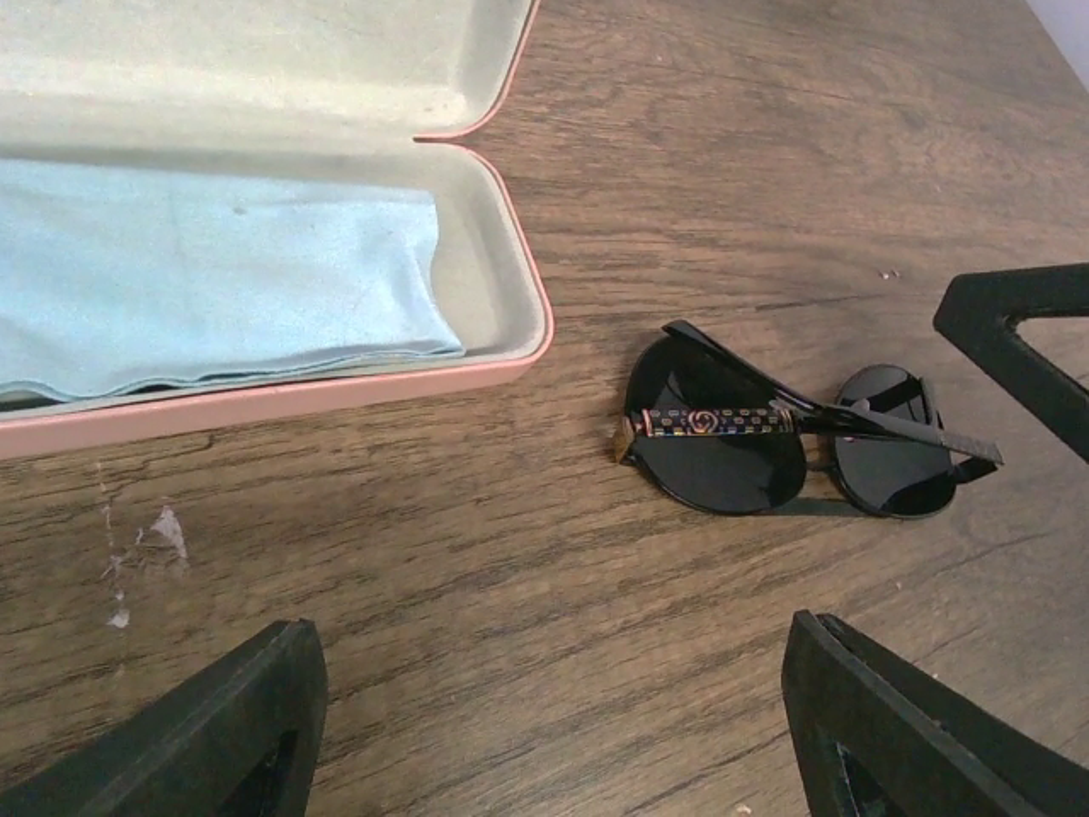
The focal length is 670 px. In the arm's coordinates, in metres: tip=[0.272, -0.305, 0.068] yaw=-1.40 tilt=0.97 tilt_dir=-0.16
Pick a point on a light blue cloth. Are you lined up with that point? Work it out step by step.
Light blue cloth: pixel (145, 276)
Spot straight below the gripper: (440, 686)
Offset right in the picture ≈ -0.073 m
Offset up in the picture ≈ 0.078 m
Picture right, in the arm's axes = (cos(yaw), sin(yaw)) = (cos(-1.40), sin(-1.40)) = (0.170, -0.985)
Picture up, in the arm's axes = (-sin(yaw), cos(yaw)) = (0.985, 0.170)
Move = offset right · picture right + offset up · picture up = -0.073 · (0.170, -0.985) + 0.078 · (0.985, 0.170) = (0.064, 0.085) m
Goal = tip + move = (0.272, -0.305) + (0.064, 0.085) = (0.336, -0.220) m
Distance to move = √(0.064² + 0.085²) = 0.106 m
Lined up (within 0.02 m)? 0.106 ≥ 0.02, so no
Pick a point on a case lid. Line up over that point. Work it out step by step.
Case lid: pixel (96, 72)
Spot straight below the gripper: (440, 686)
Offset right in the picture ≈ -0.091 m
Offset up in the picture ≈ 0.118 m
Picture right, in the arm's axes = (cos(yaw), sin(yaw)) = (cos(-1.40), sin(-1.40)) = (0.170, -0.985)
Picture up, in the arm's axes = (-sin(yaw), cos(yaw)) = (0.985, 0.170)
Move = offset right · picture right + offset up · picture up = -0.091 · (0.170, -0.985) + 0.118 · (0.985, 0.170) = (0.101, 0.110) m
Goal = tip + move = (0.272, -0.305) + (0.101, 0.110) = (0.373, -0.195) m
Distance to move = √(0.101² + 0.110²) = 0.149 m
Lined up to begin with (within 0.02 m)? 0.149 ≥ 0.02, so no
